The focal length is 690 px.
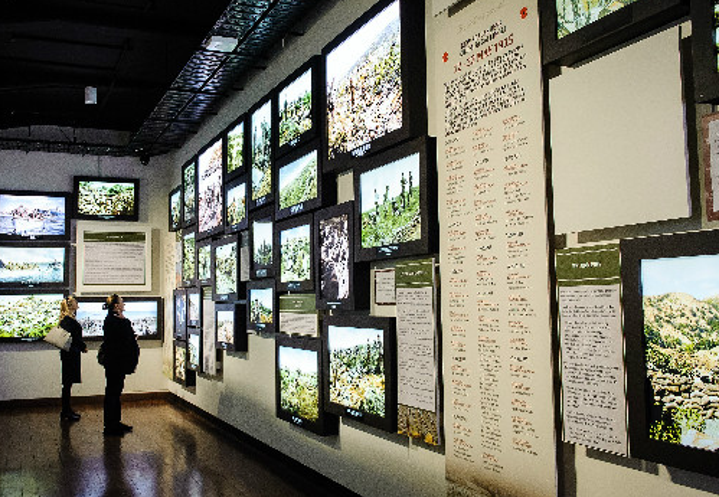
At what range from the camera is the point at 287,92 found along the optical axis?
5.78 metres

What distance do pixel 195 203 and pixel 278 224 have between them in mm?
3140

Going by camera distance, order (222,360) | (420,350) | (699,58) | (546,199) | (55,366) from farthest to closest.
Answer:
1. (55,366)
2. (222,360)
3. (420,350)
4. (546,199)
5. (699,58)

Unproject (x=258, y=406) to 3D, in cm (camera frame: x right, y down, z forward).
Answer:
(-96, 151, 652)

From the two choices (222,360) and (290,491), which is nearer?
(290,491)

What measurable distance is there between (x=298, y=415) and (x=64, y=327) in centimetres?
445

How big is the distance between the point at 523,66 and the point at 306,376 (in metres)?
2.96

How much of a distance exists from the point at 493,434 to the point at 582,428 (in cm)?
60

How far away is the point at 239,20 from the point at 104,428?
4986 millimetres

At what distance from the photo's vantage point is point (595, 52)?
2817 mm

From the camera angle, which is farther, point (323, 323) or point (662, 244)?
point (323, 323)

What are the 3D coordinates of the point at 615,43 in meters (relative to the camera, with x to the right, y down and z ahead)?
(1.00, -0.80, 2.72)

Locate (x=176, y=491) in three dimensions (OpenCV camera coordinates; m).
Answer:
(-1.39, 1.85, 5.21)

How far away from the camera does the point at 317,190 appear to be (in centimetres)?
507

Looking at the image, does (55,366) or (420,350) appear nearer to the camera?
(420,350)

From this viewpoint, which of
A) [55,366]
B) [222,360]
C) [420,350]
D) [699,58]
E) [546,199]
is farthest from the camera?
[55,366]

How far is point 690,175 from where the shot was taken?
2.39 meters

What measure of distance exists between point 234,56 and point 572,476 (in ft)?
15.9

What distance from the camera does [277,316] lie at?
5.87 m

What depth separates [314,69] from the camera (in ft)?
17.2

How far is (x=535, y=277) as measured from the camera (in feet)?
10.0

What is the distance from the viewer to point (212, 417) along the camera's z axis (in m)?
8.06

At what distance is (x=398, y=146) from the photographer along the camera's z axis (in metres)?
4.15
